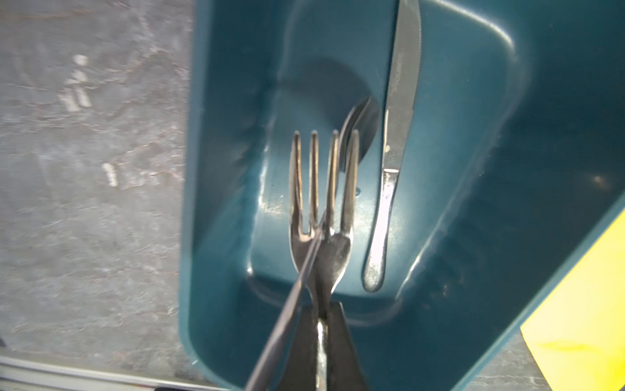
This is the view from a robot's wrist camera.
From the viewpoint of this photo, pixel (x=130, y=189) is 6.5 inches away.
Of pixel (x=534, y=40) and pixel (x=437, y=250), the one with the larger depth is pixel (x=437, y=250).
Measured in 3D, the distance from pixel (x=437, y=250) to pixel (x=97, y=70) is 9.9 inches.
Checking pixel (x=204, y=285) against pixel (x=335, y=338), the one with less depth is pixel (x=335, y=338).
The distance of pixel (x=335, y=338) from pixel (x=534, y=40) is about 6.4 inches.
The distance from the camera to pixel (x=213, y=316) is 5.6 inches.
From the lens, pixel (x=97, y=70) is about 5.3 inches away.
